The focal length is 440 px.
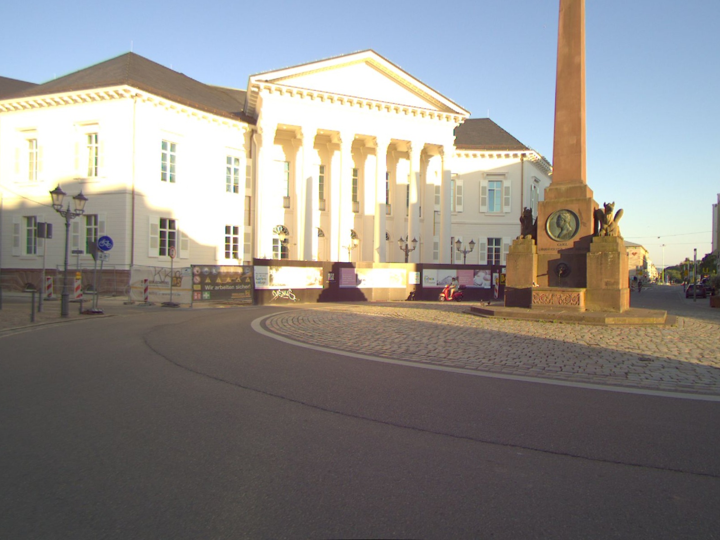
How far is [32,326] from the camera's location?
12.6 meters

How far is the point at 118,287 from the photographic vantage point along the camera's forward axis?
96.9 feet

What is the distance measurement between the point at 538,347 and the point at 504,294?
24.9 ft

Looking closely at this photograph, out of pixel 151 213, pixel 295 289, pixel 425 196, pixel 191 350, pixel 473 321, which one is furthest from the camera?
pixel 425 196

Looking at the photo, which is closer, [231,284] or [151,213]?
[231,284]

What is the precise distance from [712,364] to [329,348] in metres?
6.38

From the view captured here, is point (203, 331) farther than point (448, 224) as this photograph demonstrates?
No

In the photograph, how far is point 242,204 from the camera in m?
36.1

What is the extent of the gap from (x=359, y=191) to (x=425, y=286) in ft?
38.1

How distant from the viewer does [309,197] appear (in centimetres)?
3365

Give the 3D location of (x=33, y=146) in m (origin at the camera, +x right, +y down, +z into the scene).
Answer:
(-23.31, -8.47, 32.57)

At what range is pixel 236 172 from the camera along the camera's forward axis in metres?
36.0

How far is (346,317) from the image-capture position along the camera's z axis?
14.0m

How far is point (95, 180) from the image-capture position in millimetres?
30200

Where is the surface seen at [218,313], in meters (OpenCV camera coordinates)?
(-5.22, 1.57, 16.64)

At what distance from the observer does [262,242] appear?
3246 centimetres

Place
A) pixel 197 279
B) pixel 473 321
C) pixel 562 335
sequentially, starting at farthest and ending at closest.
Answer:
pixel 197 279
pixel 473 321
pixel 562 335

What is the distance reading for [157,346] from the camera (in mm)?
8662

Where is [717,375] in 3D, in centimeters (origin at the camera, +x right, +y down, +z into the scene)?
(519, 147, 622)

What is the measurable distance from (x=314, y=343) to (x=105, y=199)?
26994mm

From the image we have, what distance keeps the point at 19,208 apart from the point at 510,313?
3486cm

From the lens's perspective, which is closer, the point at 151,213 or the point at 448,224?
the point at 151,213

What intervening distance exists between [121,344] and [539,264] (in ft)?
41.9
